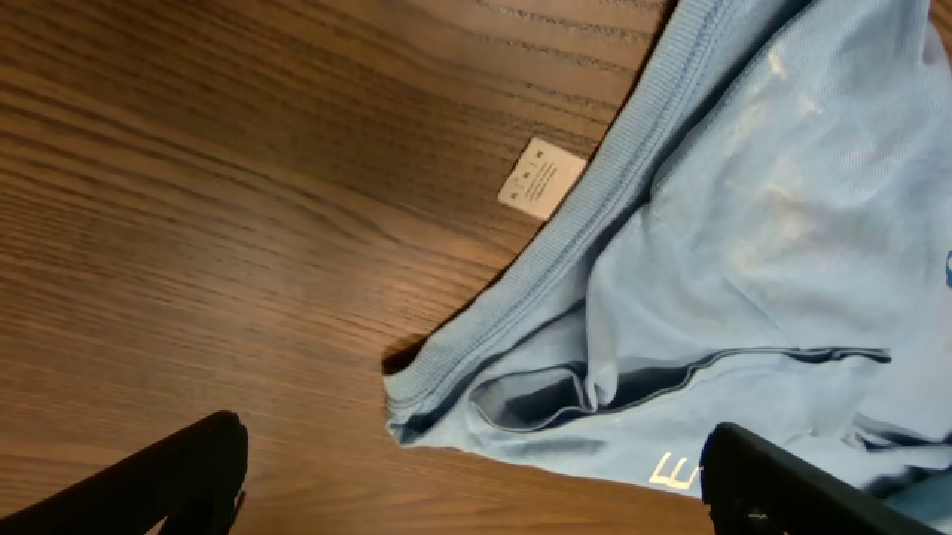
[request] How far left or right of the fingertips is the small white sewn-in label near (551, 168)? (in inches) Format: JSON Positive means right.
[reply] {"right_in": 1.1}
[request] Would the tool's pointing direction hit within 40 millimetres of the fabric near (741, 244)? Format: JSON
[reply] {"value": false}
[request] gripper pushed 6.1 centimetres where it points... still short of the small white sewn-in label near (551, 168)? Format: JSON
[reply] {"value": true}
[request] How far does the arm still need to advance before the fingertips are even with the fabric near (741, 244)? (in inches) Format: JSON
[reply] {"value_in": 4.1}
